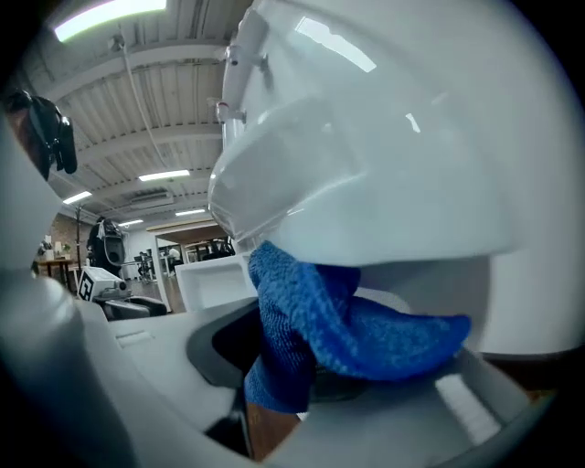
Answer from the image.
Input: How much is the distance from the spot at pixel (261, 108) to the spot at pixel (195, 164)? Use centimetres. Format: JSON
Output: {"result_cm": 419.4}
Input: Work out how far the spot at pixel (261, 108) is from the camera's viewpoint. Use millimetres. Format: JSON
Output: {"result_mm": 145}
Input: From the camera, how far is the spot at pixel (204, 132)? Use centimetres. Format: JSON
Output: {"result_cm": 208.9}
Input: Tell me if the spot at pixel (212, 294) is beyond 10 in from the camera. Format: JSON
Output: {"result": true}
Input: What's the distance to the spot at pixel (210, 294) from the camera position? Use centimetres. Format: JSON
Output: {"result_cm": 35.5}
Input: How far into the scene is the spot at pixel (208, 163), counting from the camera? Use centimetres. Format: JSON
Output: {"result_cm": 320.0}
